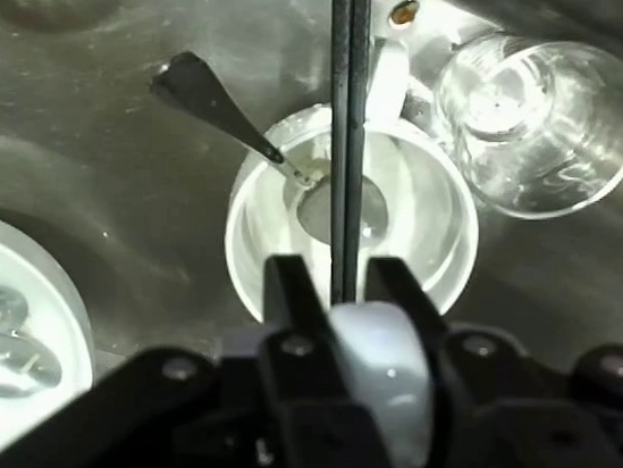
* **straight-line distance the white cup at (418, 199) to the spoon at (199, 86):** 6.2 inches
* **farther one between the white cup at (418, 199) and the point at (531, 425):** the white cup at (418, 199)
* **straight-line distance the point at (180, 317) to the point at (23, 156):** 5.0 inches
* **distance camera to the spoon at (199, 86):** 11.3 inches
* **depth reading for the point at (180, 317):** 18.4 inches
